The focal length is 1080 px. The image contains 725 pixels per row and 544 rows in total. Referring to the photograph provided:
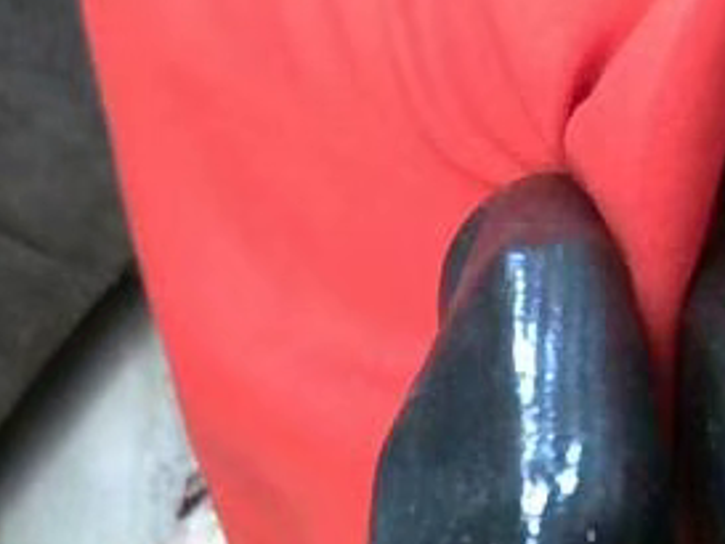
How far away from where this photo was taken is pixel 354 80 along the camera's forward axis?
0.143 metres

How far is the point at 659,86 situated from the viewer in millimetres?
66

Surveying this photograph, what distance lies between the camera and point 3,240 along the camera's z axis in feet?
2.885

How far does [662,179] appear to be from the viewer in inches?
2.61

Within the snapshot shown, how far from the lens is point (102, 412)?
1.007 m

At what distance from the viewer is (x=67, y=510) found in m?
0.982

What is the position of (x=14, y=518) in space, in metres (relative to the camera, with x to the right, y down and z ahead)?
(-0.311, 0.224, 1.031)

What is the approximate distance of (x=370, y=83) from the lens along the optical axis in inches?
5.42

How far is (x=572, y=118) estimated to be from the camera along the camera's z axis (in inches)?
3.22

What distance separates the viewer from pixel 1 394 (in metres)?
0.942

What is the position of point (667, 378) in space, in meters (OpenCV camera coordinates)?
(0.019, 0.007, 0.066)
